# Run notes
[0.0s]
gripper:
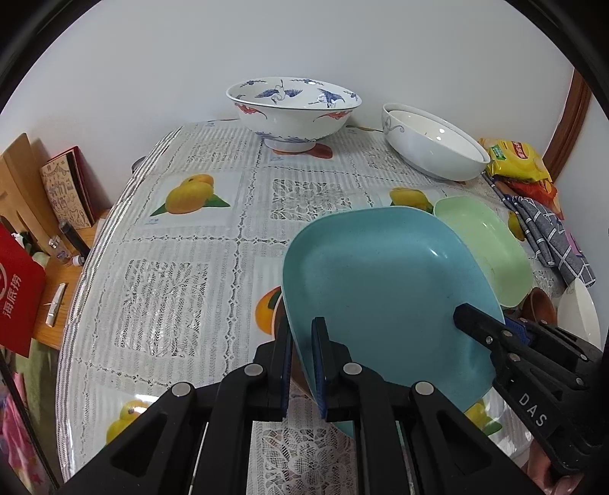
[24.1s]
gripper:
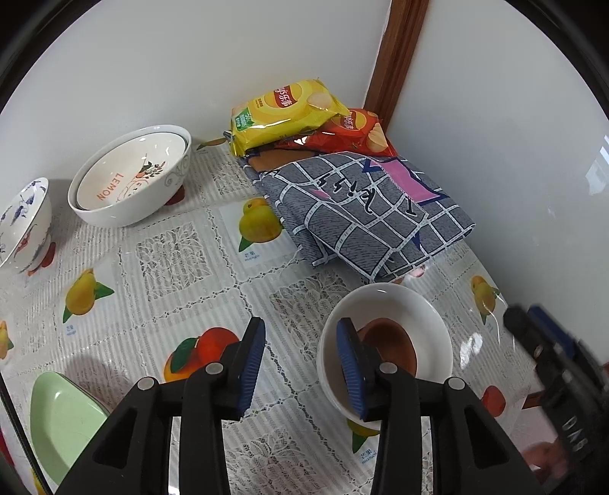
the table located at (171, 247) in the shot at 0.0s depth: 7.3 in
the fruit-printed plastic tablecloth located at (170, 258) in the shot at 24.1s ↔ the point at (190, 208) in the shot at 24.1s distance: 3.1 in
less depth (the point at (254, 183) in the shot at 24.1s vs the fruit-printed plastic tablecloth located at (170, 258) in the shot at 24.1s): the fruit-printed plastic tablecloth located at (170, 258) in the shot at 24.1s
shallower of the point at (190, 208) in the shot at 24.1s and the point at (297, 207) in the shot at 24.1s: the point at (297, 207) in the shot at 24.1s
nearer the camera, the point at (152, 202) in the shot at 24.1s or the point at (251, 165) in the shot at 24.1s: the point at (152, 202) in the shot at 24.1s
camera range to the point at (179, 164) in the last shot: 9.0 in
